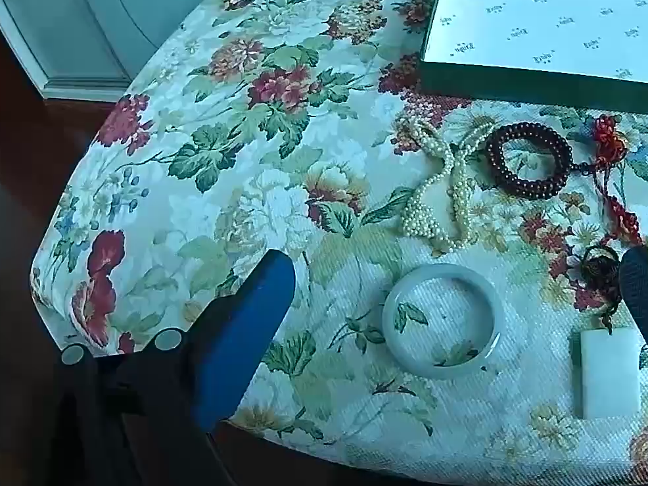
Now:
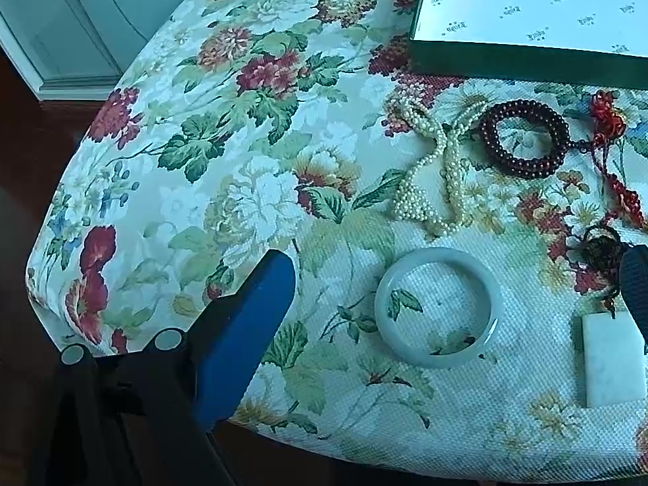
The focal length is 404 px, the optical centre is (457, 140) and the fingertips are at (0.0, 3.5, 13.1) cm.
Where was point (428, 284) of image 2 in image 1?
[433, 298]
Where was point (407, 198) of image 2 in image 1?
[415, 215]
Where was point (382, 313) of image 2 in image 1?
[389, 325]
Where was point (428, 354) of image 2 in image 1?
[432, 365]
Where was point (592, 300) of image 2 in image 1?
[590, 317]
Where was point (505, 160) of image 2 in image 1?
[510, 181]
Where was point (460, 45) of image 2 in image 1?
[468, 67]
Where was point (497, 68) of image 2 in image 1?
[504, 90]
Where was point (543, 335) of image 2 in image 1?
[543, 349]
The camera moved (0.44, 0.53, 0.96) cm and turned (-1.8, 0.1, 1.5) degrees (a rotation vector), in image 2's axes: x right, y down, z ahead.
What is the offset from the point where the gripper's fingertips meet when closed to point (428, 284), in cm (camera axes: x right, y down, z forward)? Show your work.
Same point in image 1: (433, 298)
Lens distortion: small
Without the rotation = (433, 298) rotated by (1.8, -0.1, -1.5) degrees = (437, 284)
Parallax in x = 437 - 428 = 9 px, too small to triangulate
Depth by eye: about 21.8 cm
Right of the camera: about -1.6 cm
Down from the camera: about 8.1 cm
From the fingertips = (right, down, depth) - fingertips = (-1.6, 8.1, 21.8) - (0.0, 3.5, 13.1) = (-1.6, 4.6, 8.7) cm
Would closing now pinch that exact spot? no
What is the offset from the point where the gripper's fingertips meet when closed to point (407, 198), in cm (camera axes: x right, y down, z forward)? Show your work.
Same point in image 1: (415, 215)
Lens distortion: small
Without the rotation = (415, 215) rotated by (1.8, -0.1, -1.5) degrees = (416, 203)
Parallax in x = 416 - 407 = 9 px, too small to triangulate
Depth by eye: about 24.4 cm
Right of the camera = (x - centre x) * depth / focal length = (407 - 457) * 24.4 / 404 = -3.0 cm
Down from the camera = (y - centre y) * depth / focal length = (198 - 140) * 24.4 / 404 = 3.5 cm
From the fingertips = (right, down, depth) - fingertips = (-3.0, 3.5, 24.4) - (0.0, 3.5, 13.1) = (-3.0, 0.0, 11.3) cm
Would closing now pinch that exact spot? no
